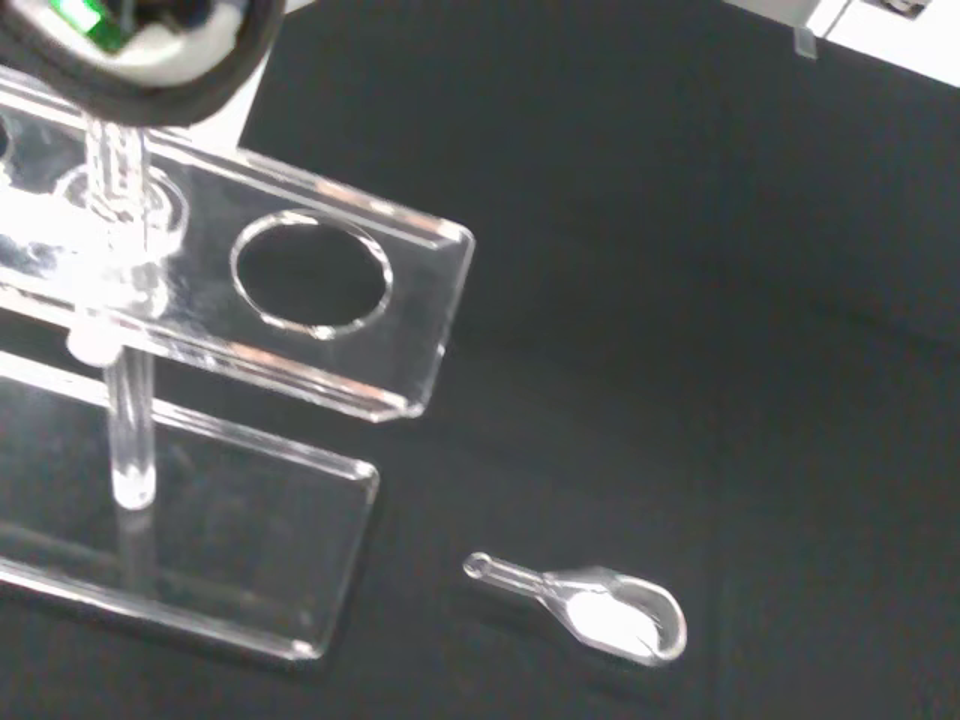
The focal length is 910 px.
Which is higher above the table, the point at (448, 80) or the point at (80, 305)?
It's the point at (80, 305).
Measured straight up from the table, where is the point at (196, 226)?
Its height is 7.2 in.
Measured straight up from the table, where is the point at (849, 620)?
Its height is 0.0 in.
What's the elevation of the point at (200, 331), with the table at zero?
Its height is 7.2 in.
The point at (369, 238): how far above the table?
It's 7.3 in up.
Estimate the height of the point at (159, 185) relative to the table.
It's 7.3 in up.
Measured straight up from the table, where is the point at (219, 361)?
It's 7.1 in up.
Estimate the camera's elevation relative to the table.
It's 15.5 in up.
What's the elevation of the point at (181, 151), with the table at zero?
It's 7.4 in up.
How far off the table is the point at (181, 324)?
It's 7.2 in up.
